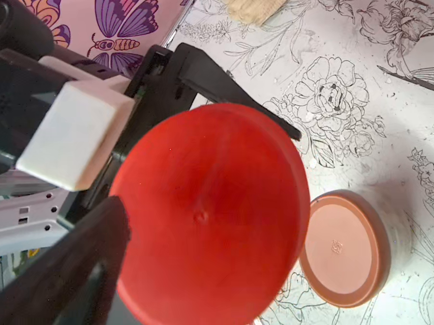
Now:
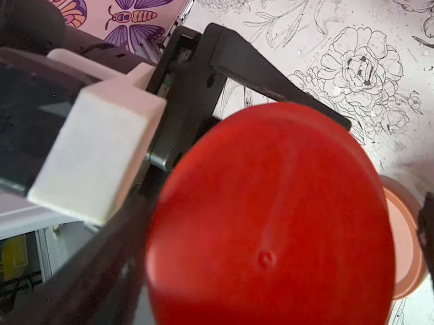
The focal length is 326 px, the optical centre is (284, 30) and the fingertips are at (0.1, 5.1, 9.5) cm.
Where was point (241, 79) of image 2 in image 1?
[205, 92]
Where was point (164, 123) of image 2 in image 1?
[133, 123]
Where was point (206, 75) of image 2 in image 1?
[175, 88]
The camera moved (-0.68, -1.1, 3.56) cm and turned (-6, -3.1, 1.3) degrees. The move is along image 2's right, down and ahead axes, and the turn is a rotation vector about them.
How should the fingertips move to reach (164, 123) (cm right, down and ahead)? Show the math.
Same point in image 1: (133, 123)
Lens distortion: small
Corrected for the turn = (133, 123) rotated by (6, 3.1, -1.3) degrees = (159, 88)
Parallax in y = 88 − 123 = -35 px
Pixels from centre = 88 − 30 = 58 px
Depth = (focal length × move down − pixels from centre × move ahead) ÷ parallax = (326 × (-1.1) − 58 × 3.56) ÷ (-35) = (-358.6 − 206.48) ÷ (-35) = -565.08 ÷ (-35) = 16.1 cm
Right of the camera ≈ -6.0 cm
Down from the camera ≈ 4.3 cm
Offset = (right, down, depth) − fingertips = (-6.0, 4.3, 16.1) − (0.1, 5.1, 9.5) = (-6.1, -0.8, 6.6) cm
Between the fingers? no
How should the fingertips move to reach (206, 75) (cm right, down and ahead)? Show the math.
Same point in image 1: (175, 88)
Lens distortion: small, but non-square pixels can throw off triangulation
Depth by eye ≈ 16.6 cm
Right of the camera = (x − centre x) × depth ÷ focal length = (206 − 284) × 16.6 ÷ 326 = -4.0 cm
Down from the camera = (y − centre y) × depth ÷ focal length = (75 − 30) × 16.6 ÷ 326 = 2.3 cm
Offset = (right, down, depth) − fingertips = (-4.0, 2.3, 16.6) − (0.1, 5.1, 9.5) = (-4.1, -2.8, 7.1) cm
Between the fingers? no
